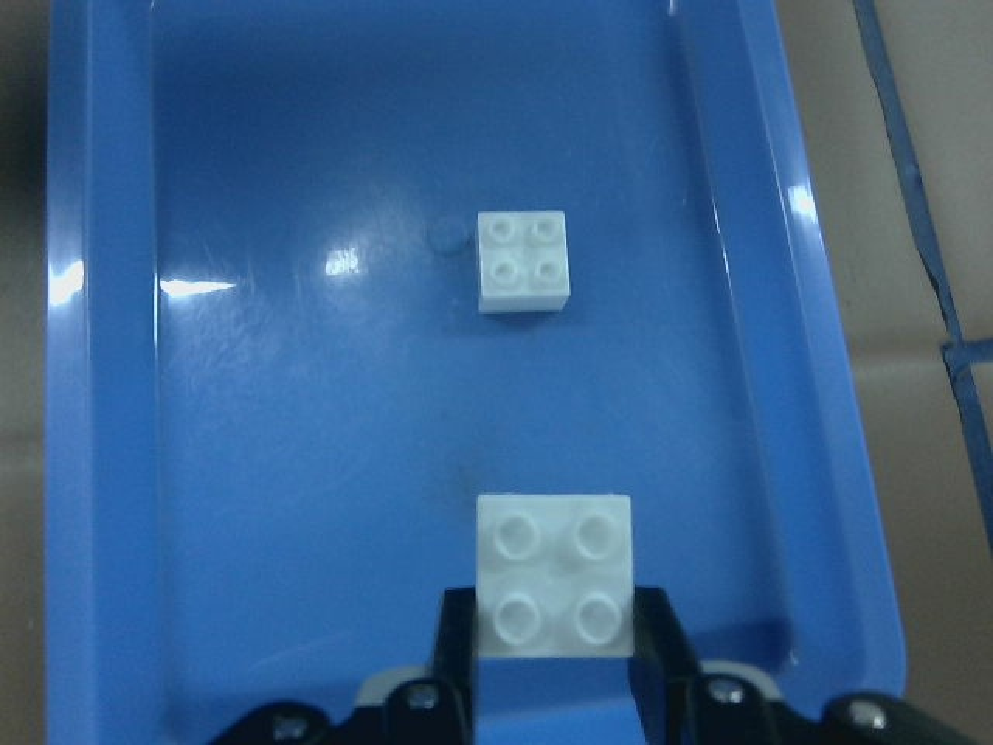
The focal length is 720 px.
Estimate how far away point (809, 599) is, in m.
0.251
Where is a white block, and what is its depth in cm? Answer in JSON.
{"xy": [553, 554], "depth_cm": 14.6}
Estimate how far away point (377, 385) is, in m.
0.263
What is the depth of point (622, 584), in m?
0.145
